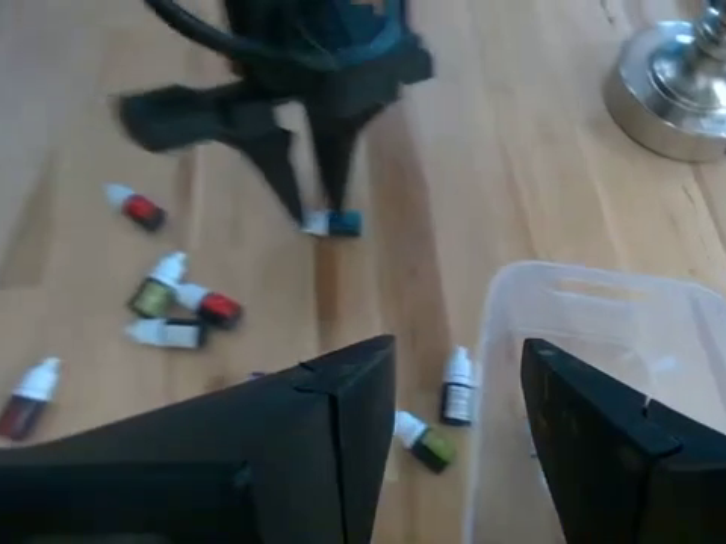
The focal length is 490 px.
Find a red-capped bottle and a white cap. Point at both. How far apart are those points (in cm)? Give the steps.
Red-capped bottle: at (132, 204), depth: about 33.4 cm
White cap: at (38, 384), depth: about 28.5 cm
Difference across the image: about 11.5 cm
Depth difference = 33.4 - 28.5 = 4.9 cm
Total distance = sqrt(difference across the image^2 + depth difference^2) = sqrt(11.5^2 + 4.9^2) = 12.5 cm
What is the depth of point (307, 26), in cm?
21.8
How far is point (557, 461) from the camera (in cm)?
8.6
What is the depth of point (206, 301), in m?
0.308
